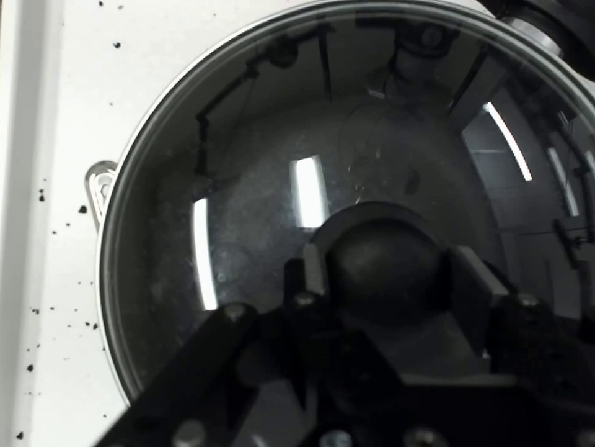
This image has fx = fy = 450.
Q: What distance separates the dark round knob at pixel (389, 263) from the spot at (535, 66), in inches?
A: 4.8in
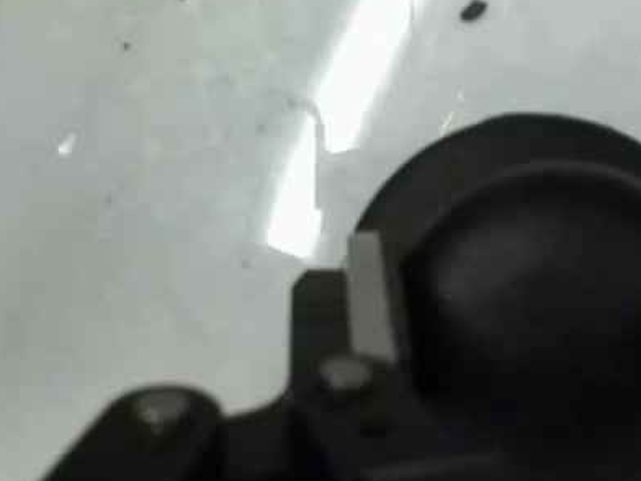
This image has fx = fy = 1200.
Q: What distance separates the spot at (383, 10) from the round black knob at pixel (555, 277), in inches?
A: 2.9in
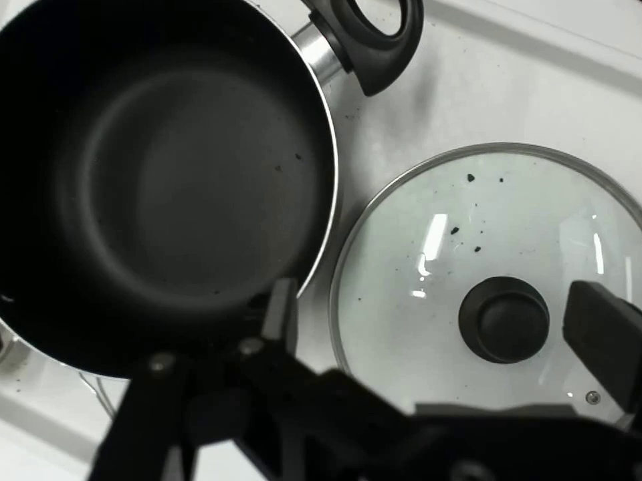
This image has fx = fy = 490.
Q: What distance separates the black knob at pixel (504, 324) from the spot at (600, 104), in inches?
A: 7.0in
